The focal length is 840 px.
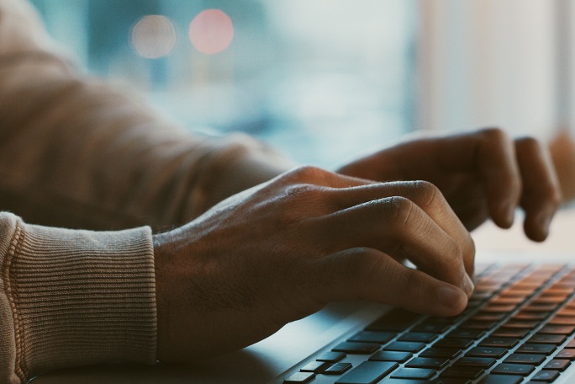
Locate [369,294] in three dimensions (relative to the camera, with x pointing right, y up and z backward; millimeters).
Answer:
(44, -55, -449)

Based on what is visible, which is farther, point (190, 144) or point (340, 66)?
point (340, 66)

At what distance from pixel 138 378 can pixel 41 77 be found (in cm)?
64

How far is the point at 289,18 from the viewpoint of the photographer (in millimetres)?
4235

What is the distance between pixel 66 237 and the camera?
0.50 meters

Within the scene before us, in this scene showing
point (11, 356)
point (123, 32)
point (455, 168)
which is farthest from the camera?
point (123, 32)

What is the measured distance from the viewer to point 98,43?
4.04 m

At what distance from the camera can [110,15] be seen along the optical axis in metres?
4.00

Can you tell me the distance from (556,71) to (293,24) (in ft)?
5.81

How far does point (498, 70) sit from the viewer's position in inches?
108

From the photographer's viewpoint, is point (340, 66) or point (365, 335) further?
point (340, 66)

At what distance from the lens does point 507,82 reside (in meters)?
2.75

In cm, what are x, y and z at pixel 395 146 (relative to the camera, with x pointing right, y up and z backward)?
(10, 4, -79)

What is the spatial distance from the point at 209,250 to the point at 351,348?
0.33 feet

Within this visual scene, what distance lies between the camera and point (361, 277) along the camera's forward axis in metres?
0.44

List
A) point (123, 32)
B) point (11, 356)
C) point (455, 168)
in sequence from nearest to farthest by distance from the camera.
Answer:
point (11, 356) < point (455, 168) < point (123, 32)

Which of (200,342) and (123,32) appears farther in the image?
(123,32)

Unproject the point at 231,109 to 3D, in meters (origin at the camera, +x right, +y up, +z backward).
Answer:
(-0.29, 0.42, -4.32)

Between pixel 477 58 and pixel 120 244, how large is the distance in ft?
7.77

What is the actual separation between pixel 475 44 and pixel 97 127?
199cm

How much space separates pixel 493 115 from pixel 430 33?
1.08 feet

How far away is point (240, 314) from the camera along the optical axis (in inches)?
18.3

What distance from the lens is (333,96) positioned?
14.4 feet
